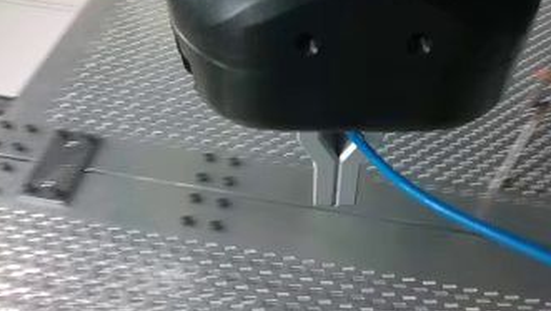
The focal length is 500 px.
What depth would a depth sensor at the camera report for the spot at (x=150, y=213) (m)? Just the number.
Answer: 0.536
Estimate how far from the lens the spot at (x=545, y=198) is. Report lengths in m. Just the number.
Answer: 0.567
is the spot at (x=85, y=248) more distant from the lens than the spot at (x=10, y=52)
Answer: Nope.
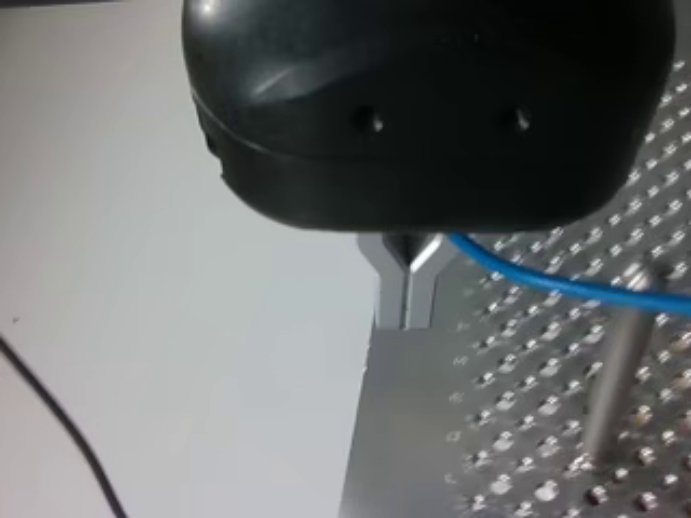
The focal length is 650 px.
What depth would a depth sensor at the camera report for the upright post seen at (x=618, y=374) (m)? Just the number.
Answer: 0.213
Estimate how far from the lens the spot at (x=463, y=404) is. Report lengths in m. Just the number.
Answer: 0.319
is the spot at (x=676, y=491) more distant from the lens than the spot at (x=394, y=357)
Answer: Nope.
